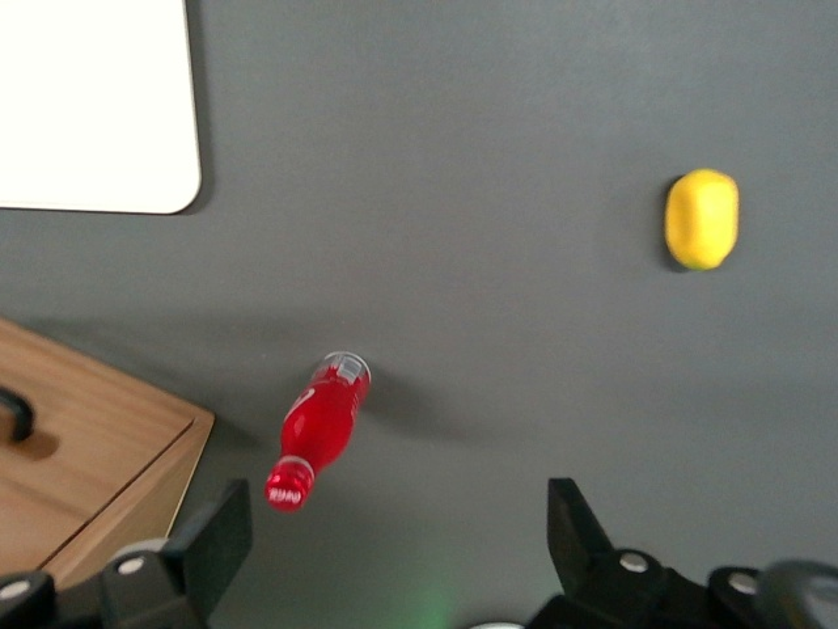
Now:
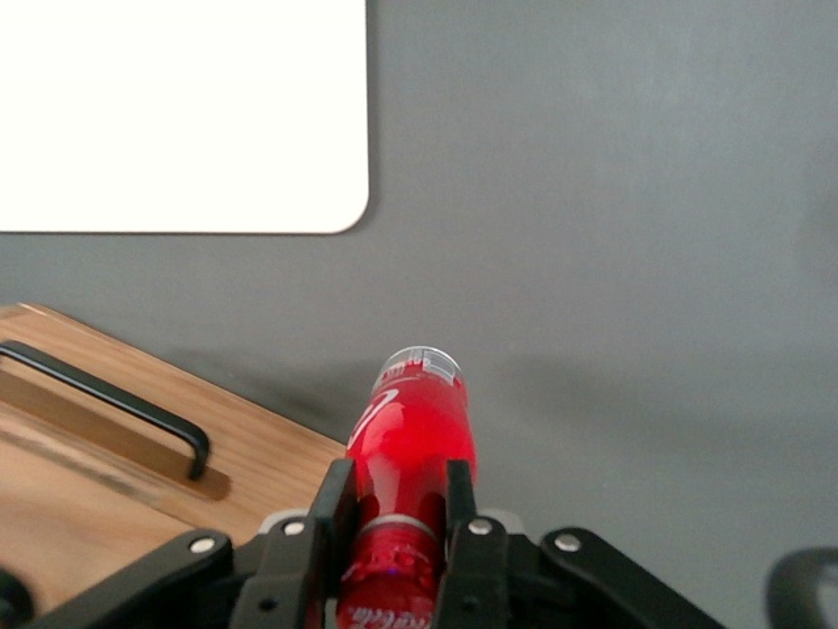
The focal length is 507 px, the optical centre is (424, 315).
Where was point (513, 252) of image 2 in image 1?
[344, 230]
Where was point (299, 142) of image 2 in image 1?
[133, 120]
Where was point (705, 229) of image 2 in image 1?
[522, 212]
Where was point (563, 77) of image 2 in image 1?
[382, 62]
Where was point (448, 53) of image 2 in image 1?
[270, 34]
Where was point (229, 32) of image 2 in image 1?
out of view
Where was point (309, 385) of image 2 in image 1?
[164, 353]
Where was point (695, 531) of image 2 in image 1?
[524, 486]
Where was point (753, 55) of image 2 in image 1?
[561, 44]
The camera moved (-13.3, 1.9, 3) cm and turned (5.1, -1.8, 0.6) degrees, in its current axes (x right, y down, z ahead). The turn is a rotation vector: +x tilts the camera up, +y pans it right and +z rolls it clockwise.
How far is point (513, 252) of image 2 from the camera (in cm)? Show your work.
In image 1: (344, 230)
Lens distortion: small
With the camera's turn undone = (344, 230) rotated by (-5.1, 1.8, -0.6) degrees = (360, 277)
Disparity in x = 360 - 513 = -153 px
Pixels from centre = 360 - 424 = -64 px
Depth = (focal length × move right - pixels from centre × move ahead) / disparity = (507 × (-13.3) - (-64) × 3) / (-153) = (-6743.1 - (-192)) / (-153) = -6551.1 / (-153) = 42.8 cm
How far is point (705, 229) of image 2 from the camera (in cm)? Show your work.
In image 1: (522, 212)
Lens distortion: small
With the camera's turn undone = (522, 212) rotated by (-5.1, 1.8, -0.6) degrees = (536, 257)
Disparity in x = 536 - 705 = -169 px
Pixels from centre = 536 - 424 = 112 px
Depth = (focal length × move right - pixels from centre × move ahead) / disparity = (507 × (-13.3) - 112 × 3) / (-169) = (-6743.1 - 336) / (-169) = -7079.1 / (-169) = 41.9 cm
